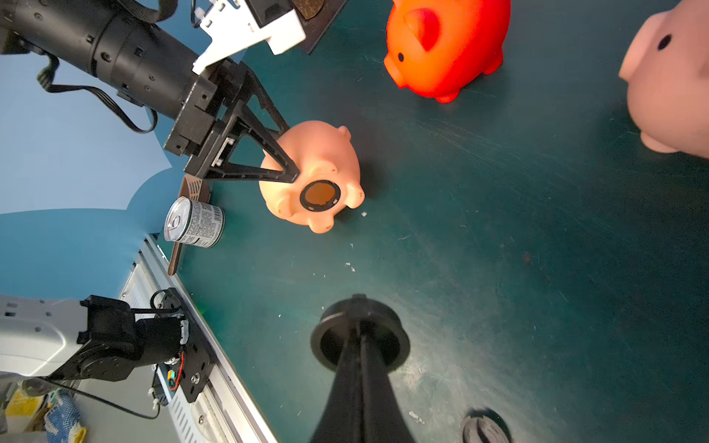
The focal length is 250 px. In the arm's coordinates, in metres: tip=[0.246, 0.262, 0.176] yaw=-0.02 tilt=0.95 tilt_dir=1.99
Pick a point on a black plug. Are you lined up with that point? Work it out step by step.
Black plug: at (330, 344)
Spot straight below the gripper: (446, 331)
Offset right in the picture ≈ -0.011 m
Offset up in the picture ≈ 0.002 m
Picture right, in the arm's axes = (cos(yaw), sin(yaw)) = (cos(-0.02), sin(-0.02)) = (1.000, -0.020)
Picture up, in the arm's axes = (-sin(yaw), cos(yaw)) = (0.020, 1.000)
Move = offset right × picture right + offset up × picture up = -0.011 × (1.000, -0.020) + 0.002 × (0.020, 1.000) = (-0.011, 0.002) m
Target = tip + move = (0.246, 0.262) + (-0.011, 0.002) = (0.235, 0.264) m
Distance to move = √((-0.011)² + 0.002²) = 0.011 m
Lined up (within 0.02 m)? 0.011 < 0.02, so yes
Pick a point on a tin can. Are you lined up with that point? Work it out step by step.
Tin can: at (193, 222)
Spot straight below the gripper: (446, 331)
Offset right in the picture ≈ -0.382 m
Offset up in the picture ≈ 0.143 m
Picture right, in the arm's axes = (cos(yaw), sin(yaw)) = (cos(-0.02), sin(-0.02)) = (1.000, -0.020)
Picture up, in the arm's axes = (-sin(yaw), cos(yaw)) = (0.020, 1.000)
Move = offset right × picture right + offset up × picture up = -0.382 × (1.000, -0.020) + 0.143 × (0.020, 1.000) = (-0.379, 0.151) m
Target = tip + move = (0.246, 0.262) + (-0.379, 0.151) = (-0.133, 0.413) m
Distance to move = √((-0.379)² + 0.151²) = 0.408 m
Lined up (within 0.02 m)? 0.408 ≥ 0.02, so no
